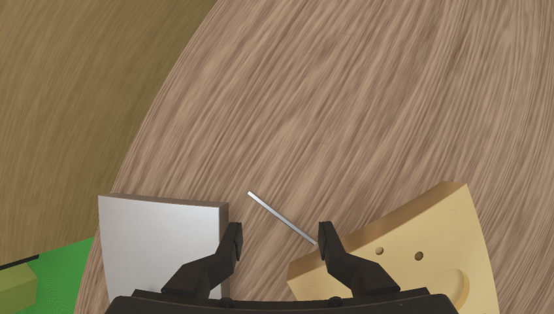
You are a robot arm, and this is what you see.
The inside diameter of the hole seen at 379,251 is 5 millimeters.
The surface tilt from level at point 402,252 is 0 deg.
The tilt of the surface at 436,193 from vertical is 0 deg.
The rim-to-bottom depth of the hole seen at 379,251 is 4 millimeters.
